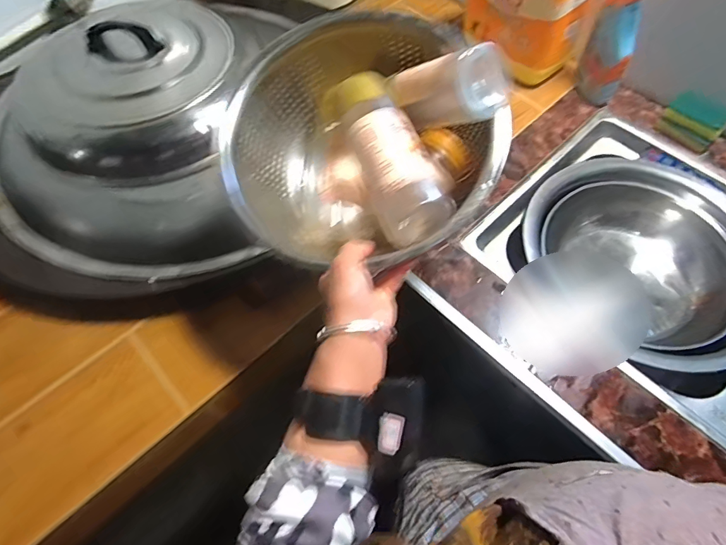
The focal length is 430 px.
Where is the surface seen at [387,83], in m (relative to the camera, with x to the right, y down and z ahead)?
(0.028, -0.199, 0.453)

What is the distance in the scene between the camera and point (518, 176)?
677 mm

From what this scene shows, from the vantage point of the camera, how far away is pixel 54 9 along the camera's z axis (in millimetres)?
834

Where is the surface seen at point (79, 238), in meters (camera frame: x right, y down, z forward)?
(-0.416, -0.051, 0.692)

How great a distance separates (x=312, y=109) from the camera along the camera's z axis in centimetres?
54.3

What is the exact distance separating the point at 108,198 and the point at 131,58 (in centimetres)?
22.6

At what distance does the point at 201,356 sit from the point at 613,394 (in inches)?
20.20

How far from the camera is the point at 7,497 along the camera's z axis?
52.0 centimetres

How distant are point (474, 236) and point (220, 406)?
1.364 ft

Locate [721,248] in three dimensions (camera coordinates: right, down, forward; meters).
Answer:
(0.554, -0.037, 0.608)

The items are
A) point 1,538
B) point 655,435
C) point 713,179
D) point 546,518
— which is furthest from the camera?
point 713,179

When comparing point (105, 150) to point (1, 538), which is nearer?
point (1, 538)

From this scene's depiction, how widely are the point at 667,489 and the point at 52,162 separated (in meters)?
0.859

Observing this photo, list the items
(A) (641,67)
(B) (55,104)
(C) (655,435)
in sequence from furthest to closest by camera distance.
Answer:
1. (A) (641,67)
2. (B) (55,104)
3. (C) (655,435)

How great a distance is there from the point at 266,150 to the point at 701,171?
2.168ft

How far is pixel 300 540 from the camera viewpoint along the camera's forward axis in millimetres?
283

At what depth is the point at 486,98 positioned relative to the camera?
1.251 feet

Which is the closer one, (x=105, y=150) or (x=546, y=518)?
(x=546, y=518)

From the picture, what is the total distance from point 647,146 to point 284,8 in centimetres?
75.3

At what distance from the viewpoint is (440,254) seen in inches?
24.00

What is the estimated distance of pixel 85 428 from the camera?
0.545m

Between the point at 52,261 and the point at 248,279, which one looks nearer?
the point at 248,279

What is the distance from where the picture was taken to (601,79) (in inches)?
27.48
